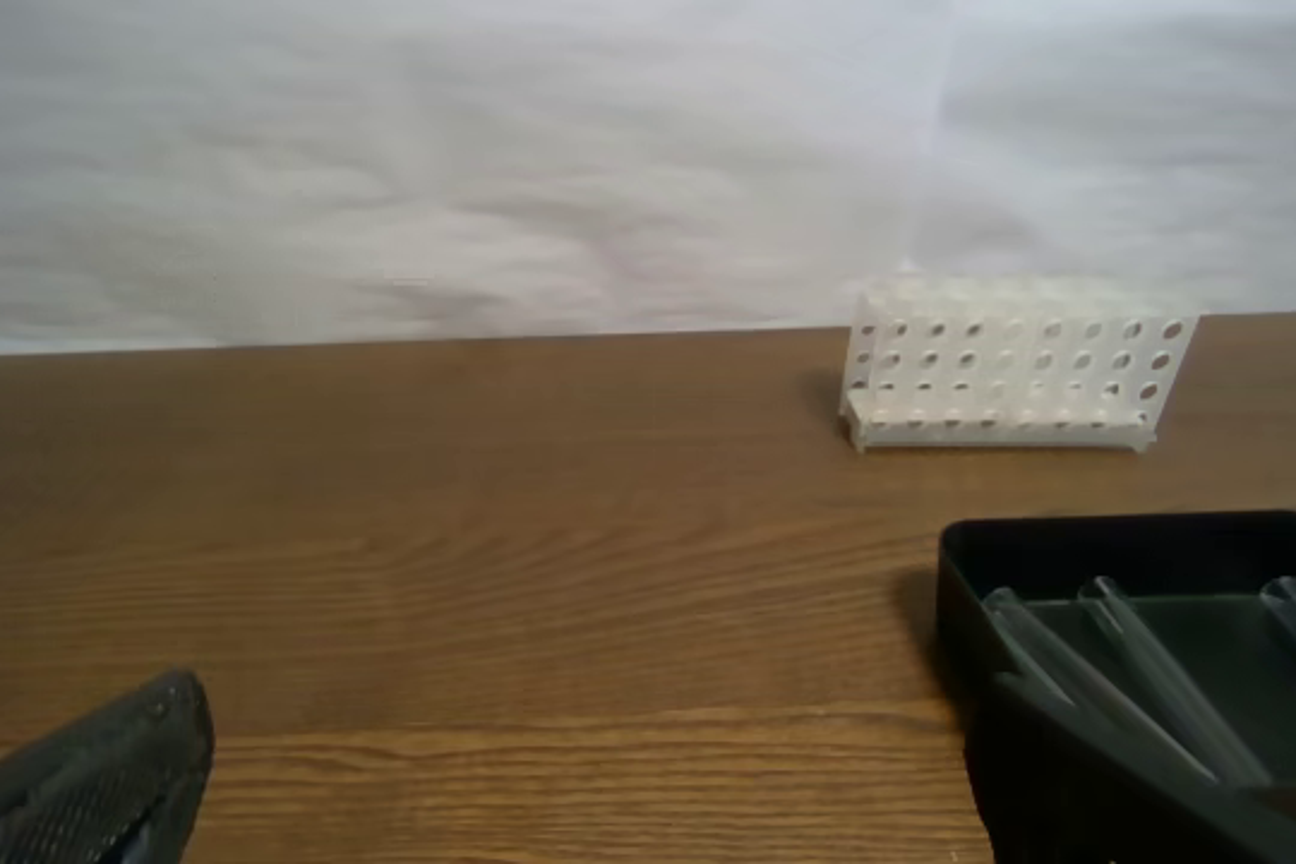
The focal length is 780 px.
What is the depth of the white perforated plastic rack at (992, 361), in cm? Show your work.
True span: about 19.0 cm
Edge pixels: (846, 364), (1179, 364)
Span in the image = 1179 - 846 = 333 px
Depth = focal length * true span / span in the image = 780 * 19.0 / 333 = 44.5 cm
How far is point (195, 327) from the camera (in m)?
0.625
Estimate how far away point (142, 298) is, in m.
0.611
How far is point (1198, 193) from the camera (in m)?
0.599
